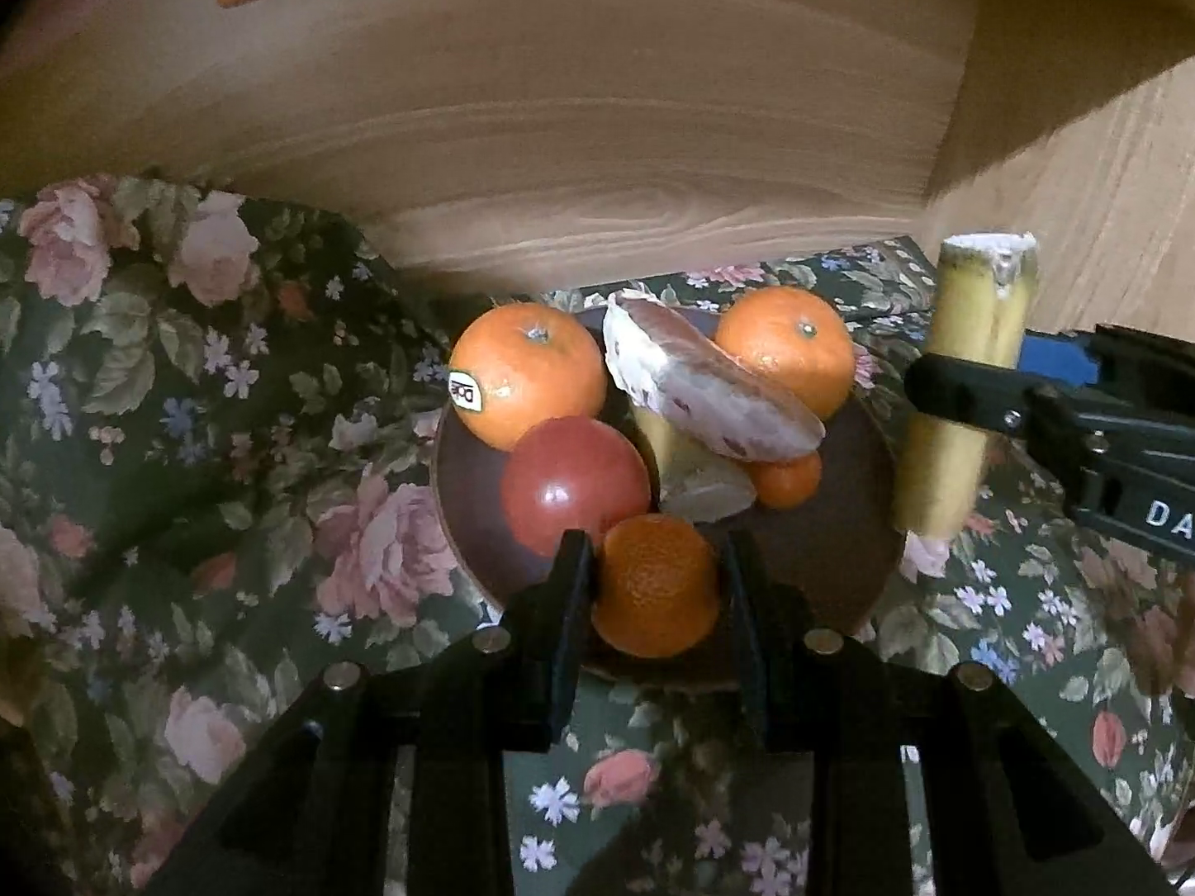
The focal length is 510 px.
<question>Moving the red apple at (x=569, y=473) horizontally to reach the dark brown plate at (x=835, y=544): right or left?</question>
<answer>right</answer>
<question>Which side of the image would the floral cloth at (x=253, y=424) move toward on its way to the pale cut fruit wedge at (x=666, y=365), the left or the right?</question>
<answer>right</answer>
<question>Is the pale cut fruit wedge at (x=666, y=365) wider than 20 mm in width?</question>
<answer>yes</answer>
<question>Toward the pale cut fruit wedge at (x=666, y=365), does the dark brown plate at (x=835, y=544) need to move up or down in the image?</question>
<answer>up</answer>
